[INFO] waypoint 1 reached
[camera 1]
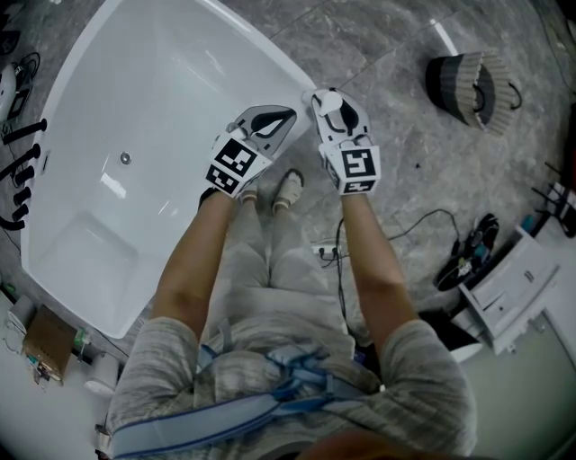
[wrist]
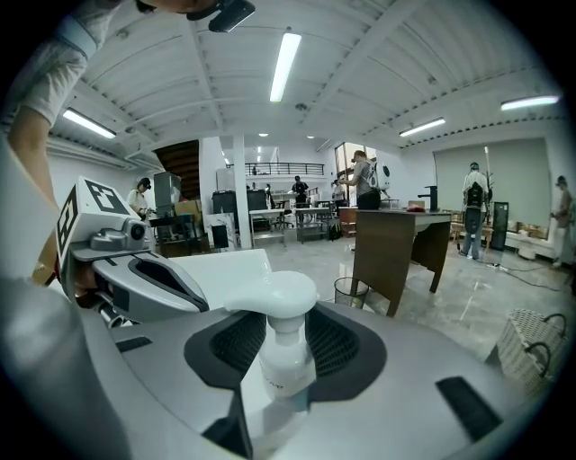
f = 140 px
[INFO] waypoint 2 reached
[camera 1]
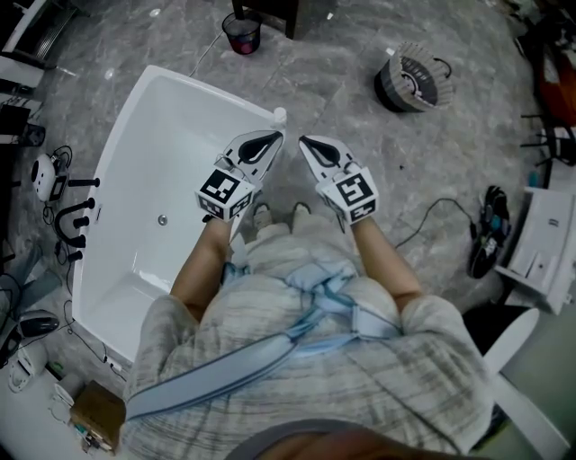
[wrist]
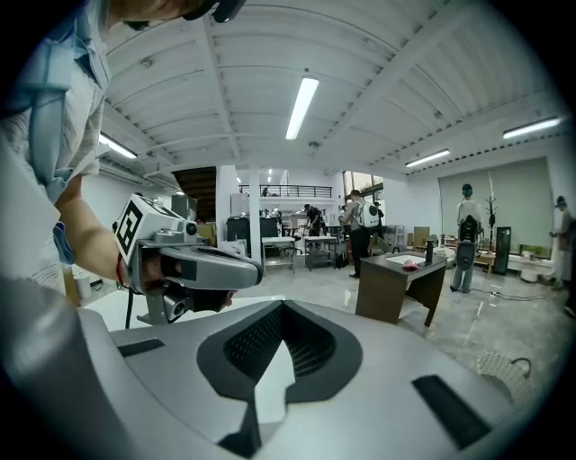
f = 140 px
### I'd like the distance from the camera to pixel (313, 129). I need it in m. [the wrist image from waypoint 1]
2.86 m

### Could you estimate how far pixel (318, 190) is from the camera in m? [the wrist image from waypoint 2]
5.33 m

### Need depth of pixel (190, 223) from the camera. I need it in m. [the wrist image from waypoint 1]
2.59 m

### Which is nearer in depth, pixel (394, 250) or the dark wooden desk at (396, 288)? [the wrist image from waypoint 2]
The dark wooden desk at (396, 288)

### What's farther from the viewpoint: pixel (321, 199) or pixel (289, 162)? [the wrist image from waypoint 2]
Pixel (321, 199)

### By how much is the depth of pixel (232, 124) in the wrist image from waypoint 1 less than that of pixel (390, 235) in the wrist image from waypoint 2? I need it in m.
1.93 m

